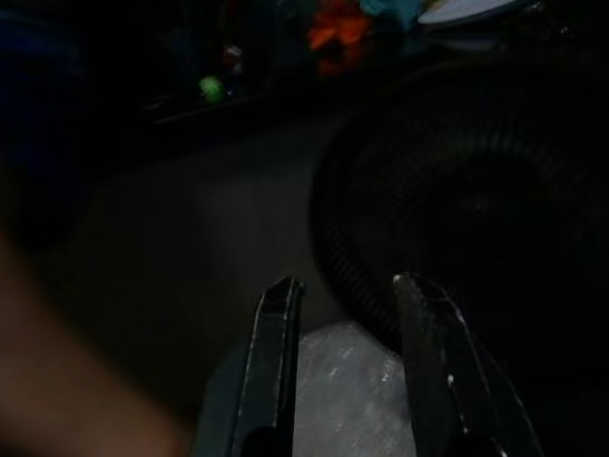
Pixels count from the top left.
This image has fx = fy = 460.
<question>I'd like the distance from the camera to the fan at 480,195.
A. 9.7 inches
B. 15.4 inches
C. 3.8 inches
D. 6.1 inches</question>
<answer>B</answer>
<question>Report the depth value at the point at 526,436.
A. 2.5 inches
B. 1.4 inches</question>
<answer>A</answer>
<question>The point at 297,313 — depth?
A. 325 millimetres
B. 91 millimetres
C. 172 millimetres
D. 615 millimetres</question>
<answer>B</answer>
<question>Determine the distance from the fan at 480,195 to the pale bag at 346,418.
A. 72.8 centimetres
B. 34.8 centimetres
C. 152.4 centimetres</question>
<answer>B</answer>
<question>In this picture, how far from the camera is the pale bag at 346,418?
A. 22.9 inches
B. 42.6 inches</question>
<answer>A</answer>
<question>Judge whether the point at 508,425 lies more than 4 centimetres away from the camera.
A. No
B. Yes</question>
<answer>B</answer>
